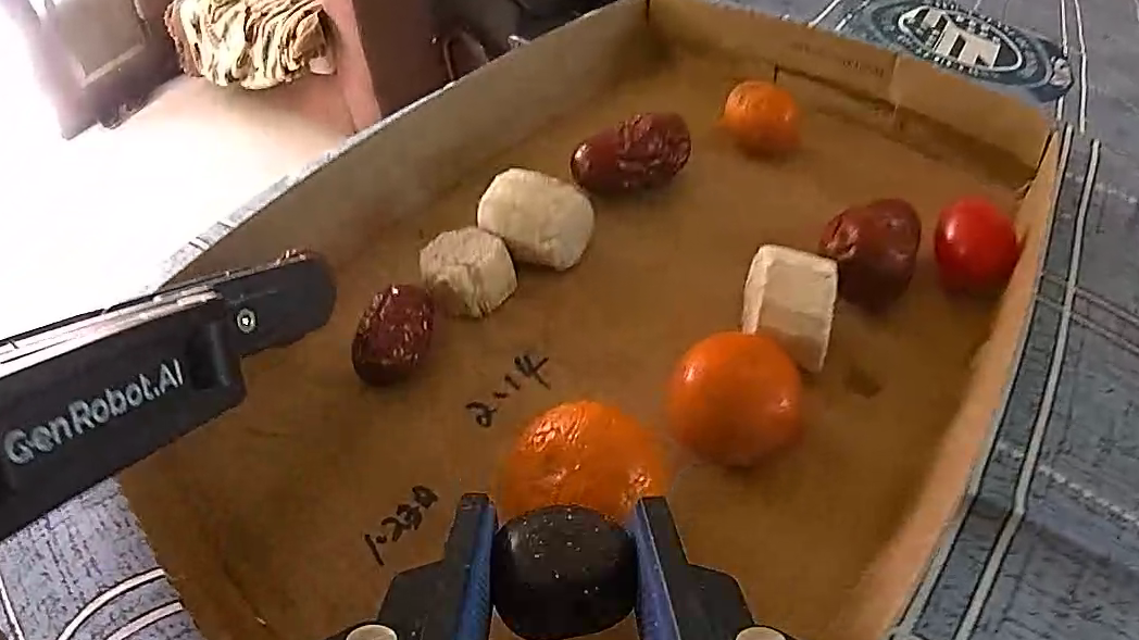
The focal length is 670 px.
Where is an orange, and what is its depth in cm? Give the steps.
Position in the image: (737, 383)
Edge pixels: (734, 331), (734, 466)
Size in pixels = 466 - 331 = 135 px
Physical size ~ 3.3 cm
Distance from the camera = focal length * physical size / size in pixels = 670 * 3.3 / 135 = 16.4 cm
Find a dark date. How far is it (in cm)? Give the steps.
Position in the image: (640, 152)
Edge pixels: (618, 125), (647, 188)
Size in pixels = sqrt((647 - 618)**2 + (188 - 125)**2) = 69 px
Physical size ~ 2.5 cm
Distance from the camera = focal length * physical size / size in pixels = 670 * 2.5 / 69 = 24.3 cm
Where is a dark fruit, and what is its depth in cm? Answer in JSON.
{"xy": [876, 241], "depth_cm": 18.0}
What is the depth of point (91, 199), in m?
1.94
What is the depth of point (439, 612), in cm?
8.4
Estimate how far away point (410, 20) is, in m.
1.39
